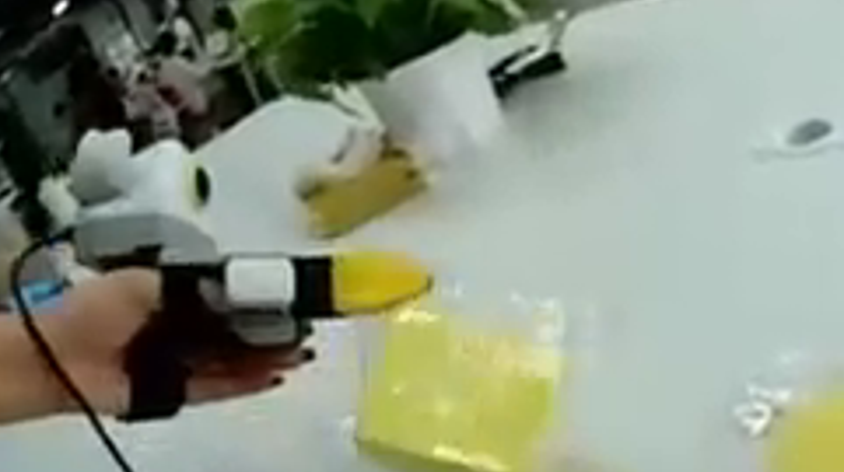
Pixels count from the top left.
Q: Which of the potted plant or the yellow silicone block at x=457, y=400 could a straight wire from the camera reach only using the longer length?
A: The potted plant
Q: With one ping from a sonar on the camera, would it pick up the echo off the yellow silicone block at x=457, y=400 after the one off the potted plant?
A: No
